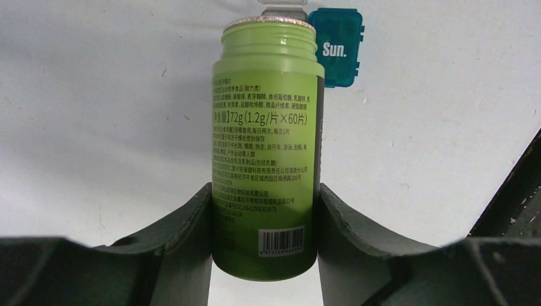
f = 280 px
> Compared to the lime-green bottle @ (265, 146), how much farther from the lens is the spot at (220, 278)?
16.7 centimetres
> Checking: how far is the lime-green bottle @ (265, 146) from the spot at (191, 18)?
13.5 centimetres
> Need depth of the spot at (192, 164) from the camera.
23.2 centimetres
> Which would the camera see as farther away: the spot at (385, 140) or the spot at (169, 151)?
the spot at (169, 151)
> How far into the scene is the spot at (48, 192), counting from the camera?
30.3 centimetres
